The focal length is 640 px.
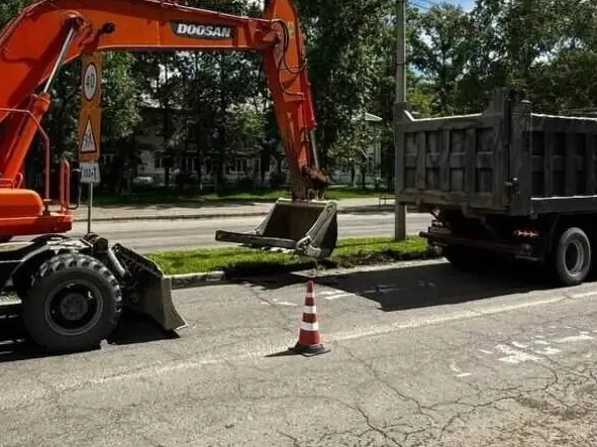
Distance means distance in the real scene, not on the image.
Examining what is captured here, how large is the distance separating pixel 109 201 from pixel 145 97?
10995 mm

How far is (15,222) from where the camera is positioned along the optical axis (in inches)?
236

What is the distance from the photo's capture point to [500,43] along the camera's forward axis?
37.9 m

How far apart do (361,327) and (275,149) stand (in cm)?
3804

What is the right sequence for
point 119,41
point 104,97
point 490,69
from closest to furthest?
point 119,41 → point 104,97 → point 490,69

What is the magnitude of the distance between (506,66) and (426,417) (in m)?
36.2

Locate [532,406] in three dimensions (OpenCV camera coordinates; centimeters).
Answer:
(178, 138, 516)

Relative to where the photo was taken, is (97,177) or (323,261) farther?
(323,261)

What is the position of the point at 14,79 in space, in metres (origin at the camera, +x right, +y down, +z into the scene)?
(-3.06, -1.55, 6.57)

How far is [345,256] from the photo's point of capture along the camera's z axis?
11.6 m

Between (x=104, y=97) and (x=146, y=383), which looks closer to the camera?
(x=146, y=383)

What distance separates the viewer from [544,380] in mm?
5749

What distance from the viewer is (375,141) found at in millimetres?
39553

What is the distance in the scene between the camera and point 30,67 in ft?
22.0

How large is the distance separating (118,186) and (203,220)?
1890 centimetres

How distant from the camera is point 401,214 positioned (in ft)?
44.2

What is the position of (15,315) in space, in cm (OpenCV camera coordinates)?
(-322, 104, 716)

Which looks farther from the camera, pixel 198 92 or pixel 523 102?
pixel 198 92

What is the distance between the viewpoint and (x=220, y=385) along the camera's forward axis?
5.31 meters

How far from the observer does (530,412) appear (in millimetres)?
5040

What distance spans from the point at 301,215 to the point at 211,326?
11.1 ft

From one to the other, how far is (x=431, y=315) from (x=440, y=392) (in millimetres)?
2757

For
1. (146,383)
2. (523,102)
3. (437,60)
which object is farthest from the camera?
(437,60)
